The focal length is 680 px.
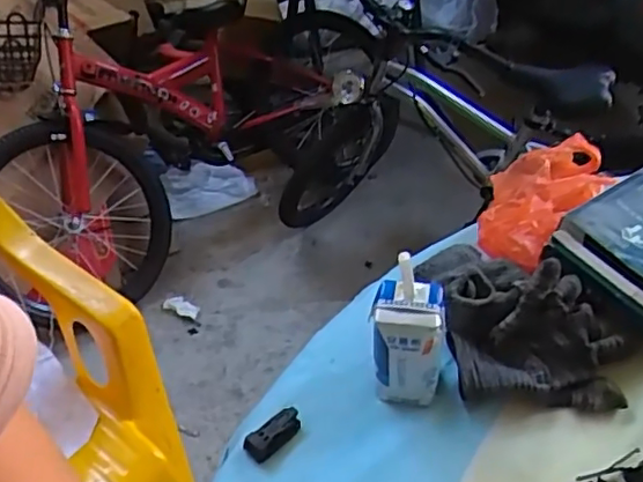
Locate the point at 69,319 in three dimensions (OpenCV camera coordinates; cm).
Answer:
(-37.2, 11.6, 100.0)

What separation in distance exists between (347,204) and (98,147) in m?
0.756

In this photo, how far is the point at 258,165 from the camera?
2.193m

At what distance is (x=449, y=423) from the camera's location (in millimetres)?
544

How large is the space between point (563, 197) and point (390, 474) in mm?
343

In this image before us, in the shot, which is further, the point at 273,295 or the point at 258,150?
the point at 258,150

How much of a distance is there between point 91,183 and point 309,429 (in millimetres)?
1394

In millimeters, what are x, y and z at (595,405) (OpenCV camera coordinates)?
(215, 129, 540)

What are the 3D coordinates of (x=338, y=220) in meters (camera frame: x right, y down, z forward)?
(0.050, -0.063, 2.055)

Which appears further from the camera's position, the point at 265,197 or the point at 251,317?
the point at 265,197

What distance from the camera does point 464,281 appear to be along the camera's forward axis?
57.0 cm

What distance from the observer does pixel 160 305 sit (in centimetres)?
181.0

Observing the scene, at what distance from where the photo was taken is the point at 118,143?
1.787 meters

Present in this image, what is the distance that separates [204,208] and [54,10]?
2.362 feet

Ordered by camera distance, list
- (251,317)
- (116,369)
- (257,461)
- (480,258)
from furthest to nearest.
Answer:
(251,317)
(116,369)
(480,258)
(257,461)

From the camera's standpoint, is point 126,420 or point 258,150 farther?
point 258,150

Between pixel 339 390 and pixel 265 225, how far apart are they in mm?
1459

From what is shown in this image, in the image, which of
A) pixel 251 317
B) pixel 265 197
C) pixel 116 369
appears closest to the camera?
pixel 116 369

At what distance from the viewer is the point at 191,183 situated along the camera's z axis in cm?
216.5

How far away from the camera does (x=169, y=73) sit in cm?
195.1

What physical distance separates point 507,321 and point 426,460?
0.129 m

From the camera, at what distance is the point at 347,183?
6.493ft

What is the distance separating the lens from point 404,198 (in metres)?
2.036
